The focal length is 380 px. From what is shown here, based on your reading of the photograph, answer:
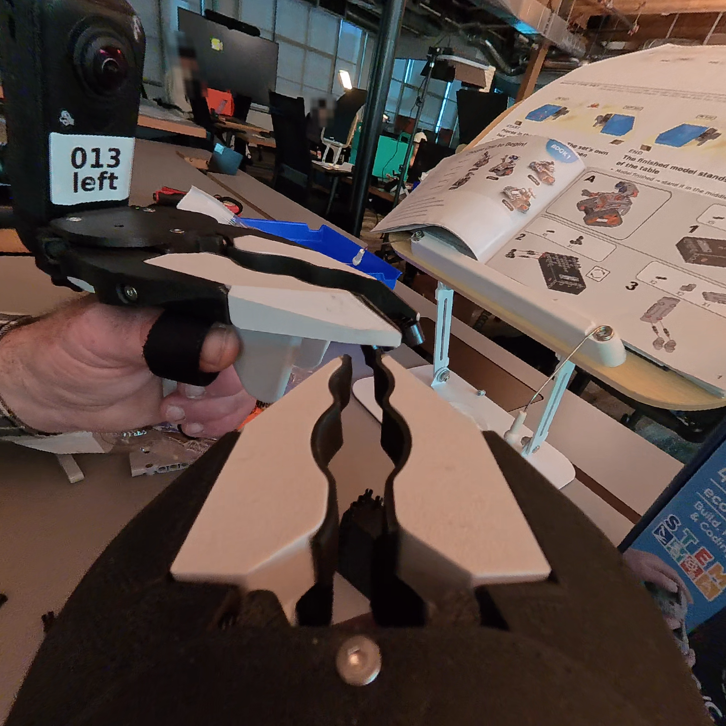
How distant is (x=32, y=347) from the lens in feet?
0.591

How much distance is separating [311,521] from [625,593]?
0.053 m

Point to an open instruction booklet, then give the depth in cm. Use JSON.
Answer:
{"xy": [648, 234], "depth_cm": 28.4}

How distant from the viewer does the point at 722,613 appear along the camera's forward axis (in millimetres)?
212

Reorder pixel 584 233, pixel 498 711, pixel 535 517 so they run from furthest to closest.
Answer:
pixel 584 233, pixel 535 517, pixel 498 711

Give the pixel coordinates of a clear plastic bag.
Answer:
[154, 436]

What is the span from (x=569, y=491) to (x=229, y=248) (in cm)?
38.0

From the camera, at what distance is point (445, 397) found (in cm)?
46.7

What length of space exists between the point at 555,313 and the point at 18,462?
398 millimetres

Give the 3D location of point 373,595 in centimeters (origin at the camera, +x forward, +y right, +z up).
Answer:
(23.8, 0.7, -15.4)

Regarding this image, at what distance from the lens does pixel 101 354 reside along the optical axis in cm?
17.0

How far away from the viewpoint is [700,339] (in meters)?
0.234

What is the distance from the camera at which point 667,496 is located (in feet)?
0.829

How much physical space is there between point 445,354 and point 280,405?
38.2 centimetres

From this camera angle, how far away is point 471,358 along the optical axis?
59.4 cm

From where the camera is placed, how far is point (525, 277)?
0.305 metres

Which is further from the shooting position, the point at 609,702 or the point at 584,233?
the point at 584,233

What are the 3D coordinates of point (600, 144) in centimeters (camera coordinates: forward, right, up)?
(35.2, 20.7, 18.6)

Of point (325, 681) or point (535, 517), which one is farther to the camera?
point (535, 517)
